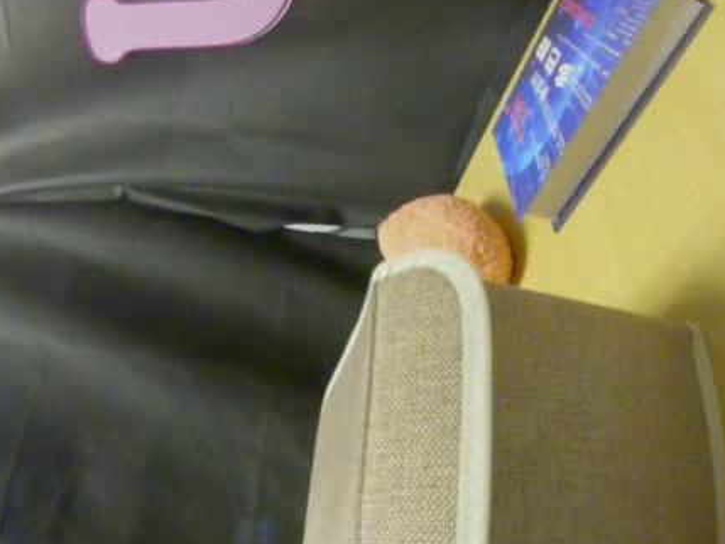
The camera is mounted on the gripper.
Weighing point (53,325) against point (566,230) for camera distance, the nearer is point (566,230).
Weighing point (499,264) against point (166,490) for camera distance, the nearer is point (499,264).
Weighing point (225,470) against point (653,252) for camera distance, the nearer is point (653,252).
